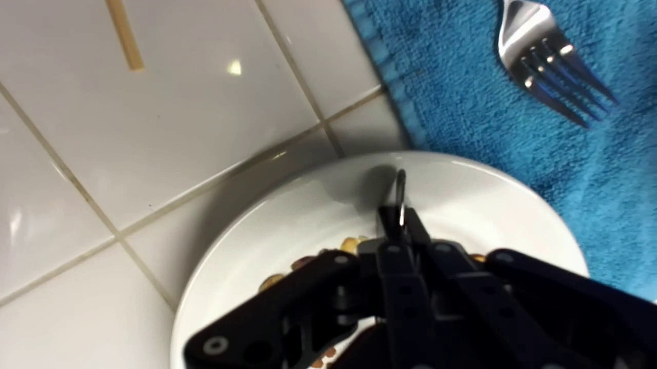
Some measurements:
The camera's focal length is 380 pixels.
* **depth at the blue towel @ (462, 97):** 6.9 in.
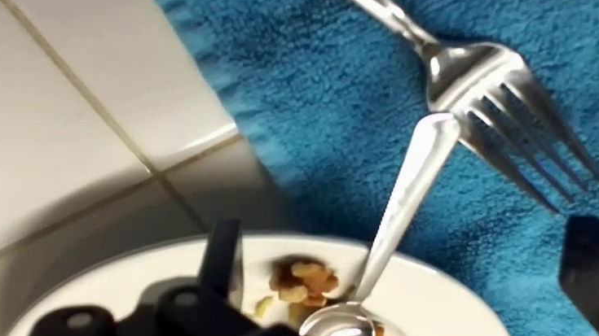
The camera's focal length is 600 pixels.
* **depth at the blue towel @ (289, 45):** 6.6 in.
